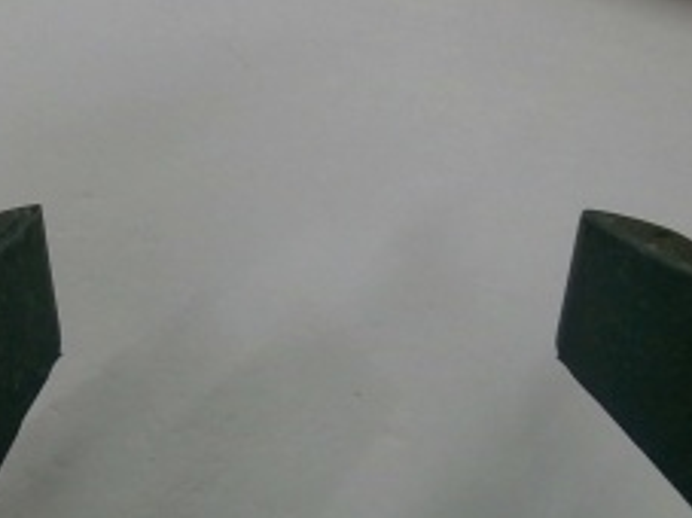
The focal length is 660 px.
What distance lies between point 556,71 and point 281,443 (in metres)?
0.117

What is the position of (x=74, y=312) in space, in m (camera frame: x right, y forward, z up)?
(-0.052, 0.122, -0.010)

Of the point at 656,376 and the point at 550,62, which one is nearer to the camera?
the point at 656,376

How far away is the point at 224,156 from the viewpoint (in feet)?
0.476

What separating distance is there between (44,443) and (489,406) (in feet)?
0.268

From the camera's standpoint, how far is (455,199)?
0.150m

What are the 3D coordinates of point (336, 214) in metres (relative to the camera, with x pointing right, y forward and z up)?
(-0.002, 0.143, 0.009)

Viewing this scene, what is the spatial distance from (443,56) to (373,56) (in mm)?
18

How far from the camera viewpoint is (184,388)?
0.119 metres

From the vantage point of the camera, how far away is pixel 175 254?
0.432 feet

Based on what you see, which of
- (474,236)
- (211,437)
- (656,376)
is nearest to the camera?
(656,376)

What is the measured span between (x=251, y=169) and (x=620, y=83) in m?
0.098

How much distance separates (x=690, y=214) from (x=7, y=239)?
0.145m

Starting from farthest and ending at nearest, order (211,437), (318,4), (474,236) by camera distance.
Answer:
1. (318,4)
2. (474,236)
3. (211,437)

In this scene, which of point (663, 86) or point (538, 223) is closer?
point (538, 223)

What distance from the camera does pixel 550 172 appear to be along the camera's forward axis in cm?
15.9

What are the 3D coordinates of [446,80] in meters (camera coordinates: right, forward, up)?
(0.024, 0.167, 0.044)

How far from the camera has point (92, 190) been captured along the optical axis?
0.135m

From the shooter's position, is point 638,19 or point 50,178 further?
point 638,19

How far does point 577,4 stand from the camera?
0.188m

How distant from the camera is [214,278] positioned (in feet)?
0.430

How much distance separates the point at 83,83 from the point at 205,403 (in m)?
0.081

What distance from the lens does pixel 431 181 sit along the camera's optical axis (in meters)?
0.152
